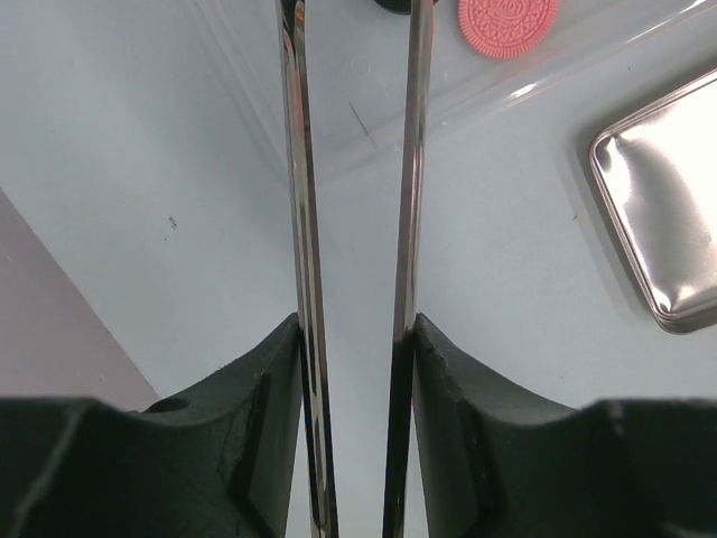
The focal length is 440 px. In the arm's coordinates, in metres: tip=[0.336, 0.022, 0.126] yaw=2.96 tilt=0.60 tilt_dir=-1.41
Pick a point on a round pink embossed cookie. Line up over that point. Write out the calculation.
Round pink embossed cookie: at (501, 28)
Where the gripper would land: (403, 241)
Gap right in the picture ≈ 0.045 m
Gap up in the picture ≈ 0.107 m
Picture right, in the arm's axes = (cos(yaw), sin(yaw)) = (cos(2.96), sin(2.96)) = (-0.984, 0.181)
Picture up, in the arm's axes = (-sin(yaw), cos(yaw)) = (-0.181, -0.984)
Move = gap right × picture right + gap up × picture up = 0.045 × (-0.984, 0.181) + 0.107 × (-0.181, -0.984) = (-0.064, -0.097) m
Target = tip + move = (0.336, 0.022) + (-0.064, -0.097) = (0.272, -0.075) m
Length of the move = √((-0.064)² + (-0.097)²) = 0.116 m
Lined up already (within 0.02 m)? 0.116 ≥ 0.02, so no
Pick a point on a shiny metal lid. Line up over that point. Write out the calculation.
Shiny metal lid: at (653, 161)
Where the gripper would land: (403, 241)
Gap right in the picture ≈ 0.123 m
Gap up in the picture ≈ 0.046 m
Picture right, in the arm's axes = (cos(yaw), sin(yaw)) = (cos(2.96), sin(2.96)) = (-0.984, 0.181)
Picture up, in the arm's axes = (-sin(yaw), cos(yaw)) = (-0.181, -0.984)
Move = gap right × picture right + gap up × picture up = 0.123 × (-0.984, 0.181) + 0.046 × (-0.181, -0.984) = (-0.129, -0.023) m
Target = tip + move = (0.336, 0.022) + (-0.129, -0.023) = (0.207, -0.001) m
Length of the move = √((-0.129)² + (-0.023)²) = 0.131 m
Lined up already (within 0.02 m)? 0.131 ≥ 0.02, so no
